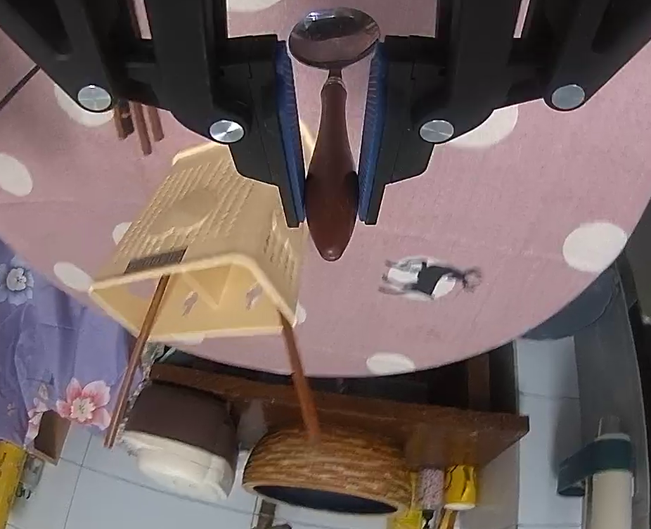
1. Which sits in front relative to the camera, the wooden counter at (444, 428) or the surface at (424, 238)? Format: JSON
{"estimate": "surface at (424, 238)"}
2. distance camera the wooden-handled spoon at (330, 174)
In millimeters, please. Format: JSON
{"estimate_mm": 118}
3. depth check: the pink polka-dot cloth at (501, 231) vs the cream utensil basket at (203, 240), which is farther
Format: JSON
{"estimate": "pink polka-dot cloth"}
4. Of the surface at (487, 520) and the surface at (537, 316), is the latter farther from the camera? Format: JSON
{"estimate": false}
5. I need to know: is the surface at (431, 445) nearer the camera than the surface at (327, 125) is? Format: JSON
{"estimate": false}
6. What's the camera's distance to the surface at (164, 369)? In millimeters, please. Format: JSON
{"estimate_mm": 823}
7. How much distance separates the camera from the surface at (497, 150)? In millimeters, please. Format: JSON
{"estimate_mm": 313}
